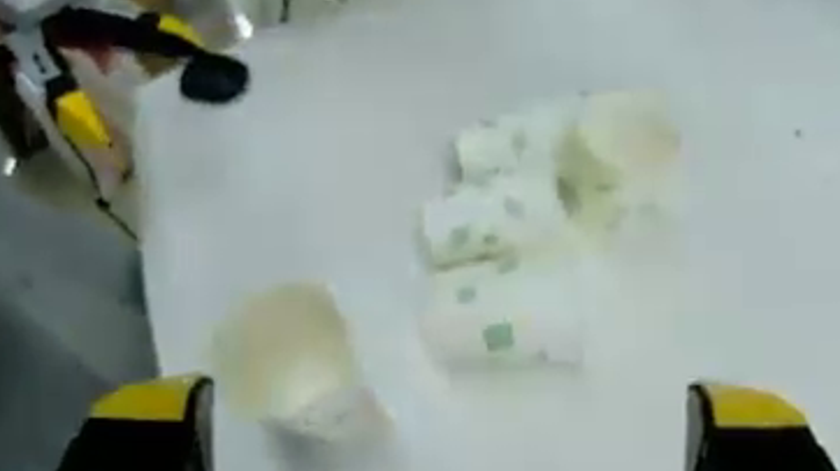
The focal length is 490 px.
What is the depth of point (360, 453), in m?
0.245
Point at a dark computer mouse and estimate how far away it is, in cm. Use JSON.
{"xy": [216, 80], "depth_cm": 48.7}
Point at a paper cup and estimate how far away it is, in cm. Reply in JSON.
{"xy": [509, 214], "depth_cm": 29.0}
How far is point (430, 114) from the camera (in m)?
0.452
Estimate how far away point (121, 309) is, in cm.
30.6
